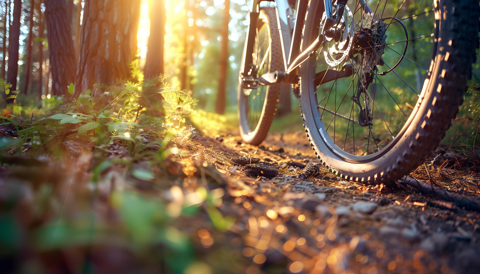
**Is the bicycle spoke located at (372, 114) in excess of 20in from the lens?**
yes

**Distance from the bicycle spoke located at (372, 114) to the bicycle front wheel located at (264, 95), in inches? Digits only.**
30.8

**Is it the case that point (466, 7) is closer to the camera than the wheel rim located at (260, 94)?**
yes

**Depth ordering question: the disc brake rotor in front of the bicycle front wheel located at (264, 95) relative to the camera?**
yes

